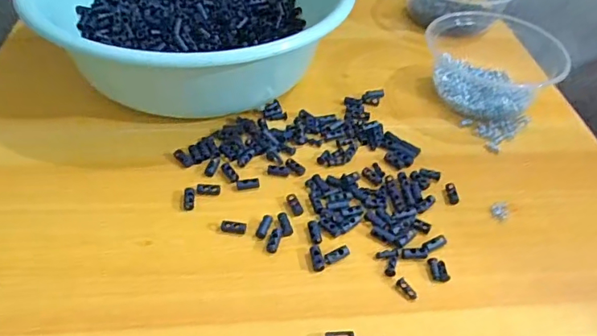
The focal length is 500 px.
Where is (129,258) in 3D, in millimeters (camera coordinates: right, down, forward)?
(-119, 63, 354)

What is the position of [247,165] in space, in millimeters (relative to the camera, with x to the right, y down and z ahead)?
(-43, -2, 425)

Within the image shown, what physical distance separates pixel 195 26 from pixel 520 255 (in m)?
0.378

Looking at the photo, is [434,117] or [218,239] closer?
[218,239]

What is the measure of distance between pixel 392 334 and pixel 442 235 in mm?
94

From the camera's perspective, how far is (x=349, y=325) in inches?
12.66

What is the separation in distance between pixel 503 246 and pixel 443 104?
0.584ft

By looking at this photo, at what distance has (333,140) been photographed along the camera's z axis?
452 mm

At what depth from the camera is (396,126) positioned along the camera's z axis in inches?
18.67

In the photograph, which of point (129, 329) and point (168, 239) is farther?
point (168, 239)

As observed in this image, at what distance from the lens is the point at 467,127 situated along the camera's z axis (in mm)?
481

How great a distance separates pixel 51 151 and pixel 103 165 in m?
0.046

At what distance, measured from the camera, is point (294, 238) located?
37.2 cm

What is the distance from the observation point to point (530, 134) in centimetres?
47.5

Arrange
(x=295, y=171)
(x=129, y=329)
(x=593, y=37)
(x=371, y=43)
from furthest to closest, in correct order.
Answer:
(x=593, y=37)
(x=371, y=43)
(x=295, y=171)
(x=129, y=329)

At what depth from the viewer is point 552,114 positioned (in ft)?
1.626

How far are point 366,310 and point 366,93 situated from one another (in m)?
0.248

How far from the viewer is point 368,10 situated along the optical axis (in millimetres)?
648

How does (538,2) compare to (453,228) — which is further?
(538,2)

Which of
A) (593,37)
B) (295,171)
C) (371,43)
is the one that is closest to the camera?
(295,171)

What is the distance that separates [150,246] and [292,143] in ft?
0.505

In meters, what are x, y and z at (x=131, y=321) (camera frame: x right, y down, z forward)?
(-0.107, 0.098, 0.322)

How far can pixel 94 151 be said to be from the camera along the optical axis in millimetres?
426
